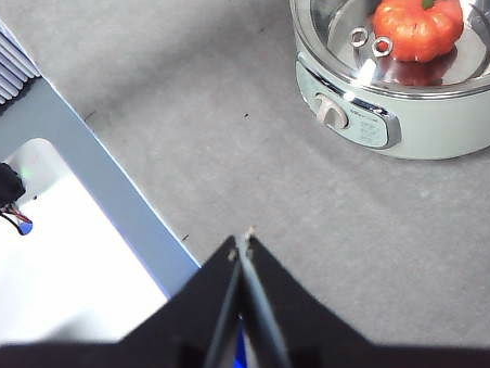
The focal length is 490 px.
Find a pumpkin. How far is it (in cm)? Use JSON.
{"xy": [416, 20], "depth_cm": 44.2}
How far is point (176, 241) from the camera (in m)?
0.528
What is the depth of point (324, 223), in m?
0.496
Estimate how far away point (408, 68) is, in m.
0.483
